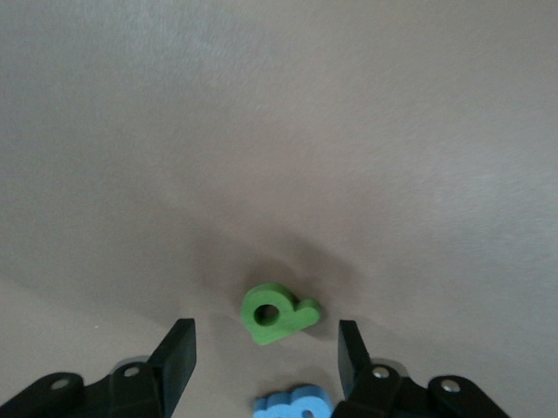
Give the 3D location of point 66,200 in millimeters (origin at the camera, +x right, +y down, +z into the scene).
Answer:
(-96, -4, 164)

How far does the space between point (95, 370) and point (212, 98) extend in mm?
146

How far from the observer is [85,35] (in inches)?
5.86

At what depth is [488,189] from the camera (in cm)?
14.6

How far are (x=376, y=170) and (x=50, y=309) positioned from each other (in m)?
0.168

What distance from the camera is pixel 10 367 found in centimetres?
18.6

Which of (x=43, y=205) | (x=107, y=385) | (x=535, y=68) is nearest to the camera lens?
(x=107, y=385)

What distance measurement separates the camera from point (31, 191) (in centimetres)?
16.5

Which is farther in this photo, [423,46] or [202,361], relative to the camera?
[202,361]

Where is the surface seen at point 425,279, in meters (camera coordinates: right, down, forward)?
(0.064, 0.031, 0.156)

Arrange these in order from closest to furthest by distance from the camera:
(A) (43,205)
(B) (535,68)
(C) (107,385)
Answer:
(C) (107,385), (B) (535,68), (A) (43,205)

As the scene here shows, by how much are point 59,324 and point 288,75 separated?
16.1 cm

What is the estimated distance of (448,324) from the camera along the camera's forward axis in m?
0.159

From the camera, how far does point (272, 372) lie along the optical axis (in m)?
0.173

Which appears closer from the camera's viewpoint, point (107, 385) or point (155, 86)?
point (107, 385)

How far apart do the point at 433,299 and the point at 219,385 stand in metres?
0.110

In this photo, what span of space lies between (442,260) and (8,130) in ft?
0.648

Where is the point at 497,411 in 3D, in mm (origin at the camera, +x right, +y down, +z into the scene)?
(58, 53, 92)

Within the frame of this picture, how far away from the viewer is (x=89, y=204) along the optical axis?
0.164 m

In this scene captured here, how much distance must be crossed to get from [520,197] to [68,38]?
0.197 metres

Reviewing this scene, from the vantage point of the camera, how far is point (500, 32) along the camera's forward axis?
134 millimetres

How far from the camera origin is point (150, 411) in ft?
0.287

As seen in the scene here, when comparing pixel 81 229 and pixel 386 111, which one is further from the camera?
pixel 81 229
